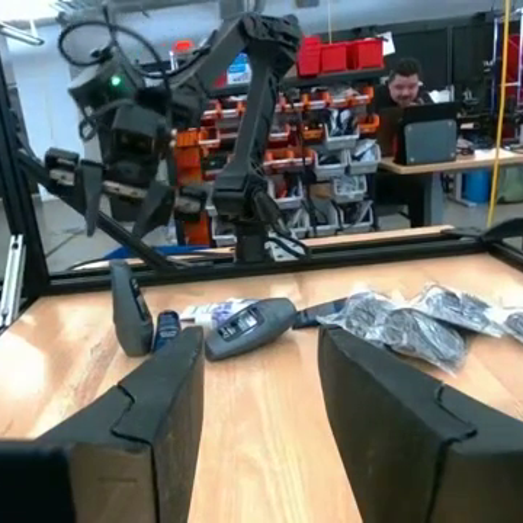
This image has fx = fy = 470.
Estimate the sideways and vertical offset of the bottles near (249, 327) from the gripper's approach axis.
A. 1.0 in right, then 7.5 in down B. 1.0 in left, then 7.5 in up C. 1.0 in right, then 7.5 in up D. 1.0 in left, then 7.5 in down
A
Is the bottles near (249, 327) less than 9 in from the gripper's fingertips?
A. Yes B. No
B
